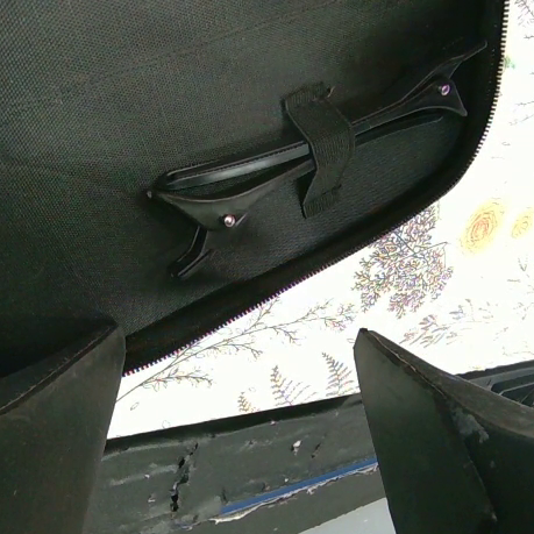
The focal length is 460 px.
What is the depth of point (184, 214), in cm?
14.2
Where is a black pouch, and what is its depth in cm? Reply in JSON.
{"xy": [143, 165], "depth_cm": 13.0}
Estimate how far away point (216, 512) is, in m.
0.26
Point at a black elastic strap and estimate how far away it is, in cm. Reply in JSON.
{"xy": [319, 121], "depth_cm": 14.6}
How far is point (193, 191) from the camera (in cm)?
13.9
